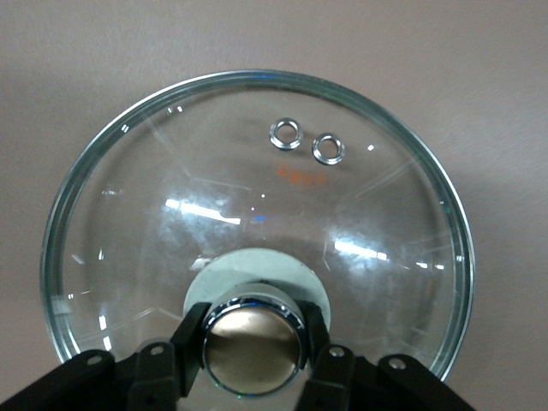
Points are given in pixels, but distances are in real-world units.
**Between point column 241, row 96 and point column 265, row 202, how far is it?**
0.060 metres

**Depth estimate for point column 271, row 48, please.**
0.178 metres

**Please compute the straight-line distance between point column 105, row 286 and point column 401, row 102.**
0.203 metres

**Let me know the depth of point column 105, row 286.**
0.200 metres

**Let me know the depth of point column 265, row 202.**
0.190 metres

